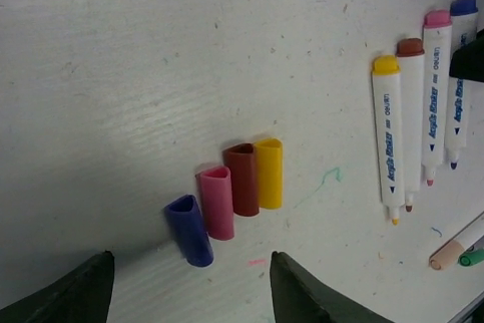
Query: How far ahead of the fingertips is the purple cap at <463, 6>, measured along the gripper's pointing direction?
Result: 14 cm
Query: left or right of the gripper, the purple cap at <463, 6>?
Result: Right
Query: How far is the pink cap at <215, 187> from the end effector fingertips?
Result: 3 cm
